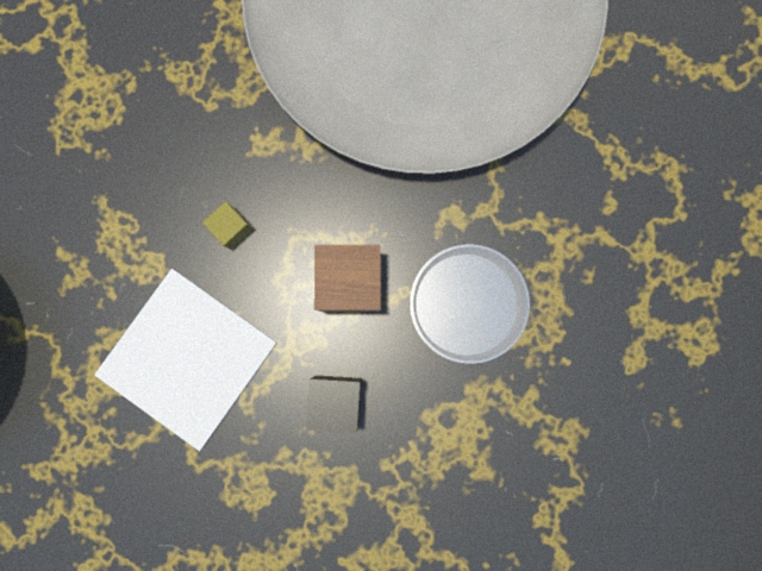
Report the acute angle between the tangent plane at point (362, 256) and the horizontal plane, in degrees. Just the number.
0

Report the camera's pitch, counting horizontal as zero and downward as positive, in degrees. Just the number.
86

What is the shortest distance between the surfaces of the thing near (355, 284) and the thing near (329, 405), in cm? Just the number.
4

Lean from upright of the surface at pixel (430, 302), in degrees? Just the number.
90

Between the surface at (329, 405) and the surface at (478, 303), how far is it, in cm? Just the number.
12

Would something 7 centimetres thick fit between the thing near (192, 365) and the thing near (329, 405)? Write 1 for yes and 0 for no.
0

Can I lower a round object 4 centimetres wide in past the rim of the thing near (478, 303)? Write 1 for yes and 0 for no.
1

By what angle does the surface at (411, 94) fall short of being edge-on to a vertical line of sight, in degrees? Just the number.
90

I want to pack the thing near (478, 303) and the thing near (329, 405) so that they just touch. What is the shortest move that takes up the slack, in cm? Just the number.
5

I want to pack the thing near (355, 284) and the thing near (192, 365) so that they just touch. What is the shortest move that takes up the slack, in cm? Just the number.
4

